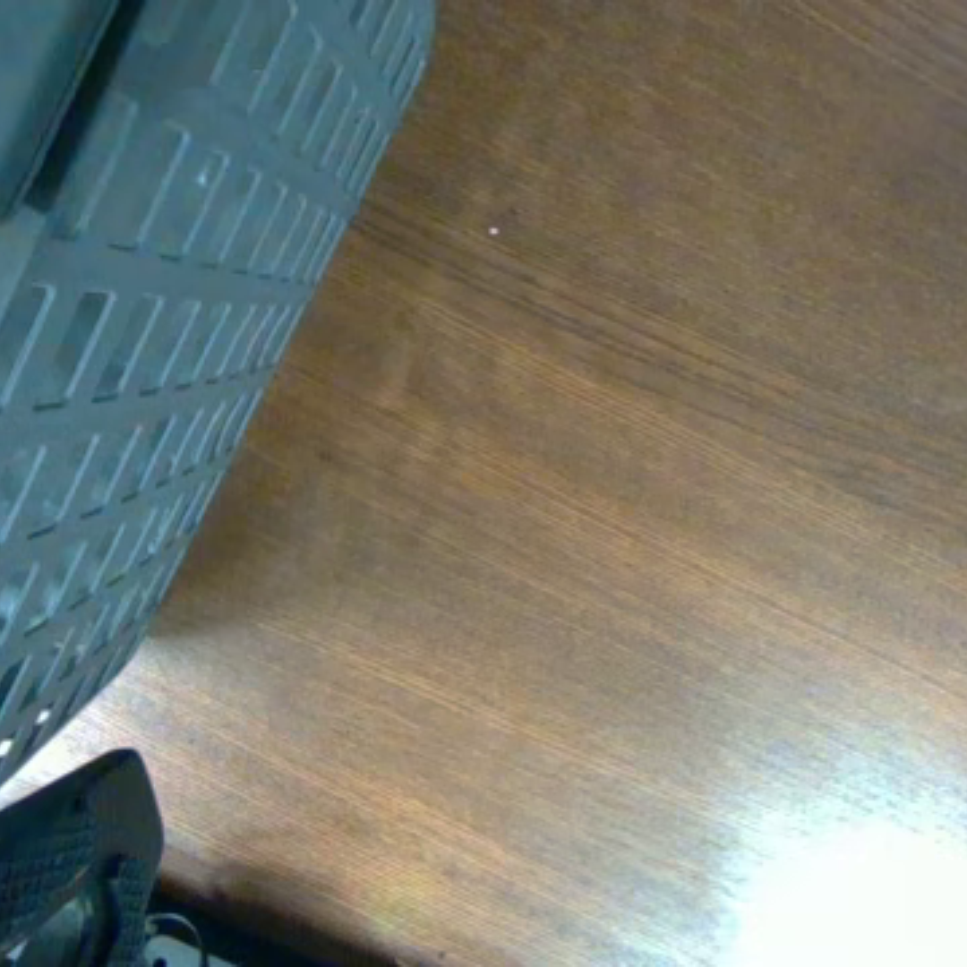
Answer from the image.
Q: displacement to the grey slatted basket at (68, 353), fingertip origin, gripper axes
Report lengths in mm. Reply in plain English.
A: 111 millimetres to the left, 17 millimetres up and 105 millimetres forward in the hand's frame.
